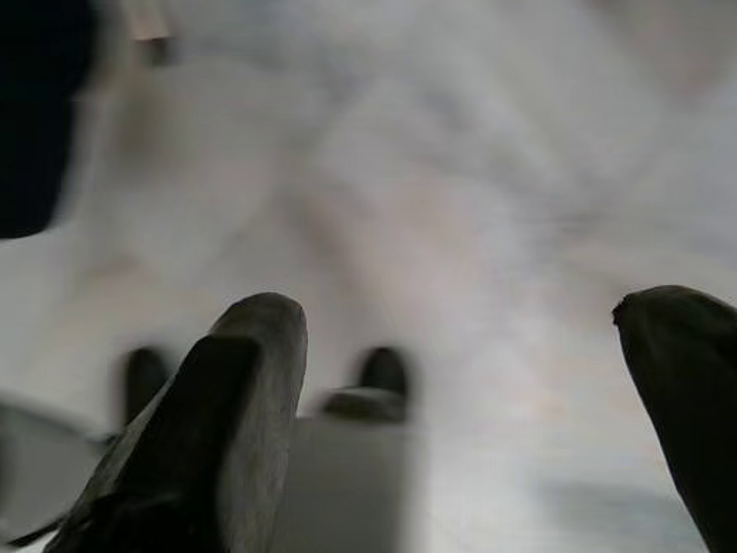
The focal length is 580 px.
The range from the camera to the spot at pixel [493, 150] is 64.5 centimetres.
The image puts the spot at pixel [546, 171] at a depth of 64.2 centimetres.
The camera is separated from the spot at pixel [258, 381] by 6.9 centimetres.
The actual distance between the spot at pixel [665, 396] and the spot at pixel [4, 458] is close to 40.1 centimetres.
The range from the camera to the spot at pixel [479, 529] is 61.1 centimetres.
